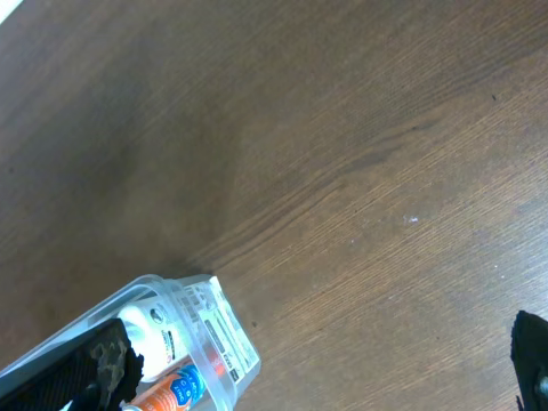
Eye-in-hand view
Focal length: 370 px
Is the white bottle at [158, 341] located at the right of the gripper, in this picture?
Nope
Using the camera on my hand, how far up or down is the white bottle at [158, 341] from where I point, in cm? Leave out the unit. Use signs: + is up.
-14.6
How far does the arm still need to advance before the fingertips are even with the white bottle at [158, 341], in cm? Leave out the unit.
14.4
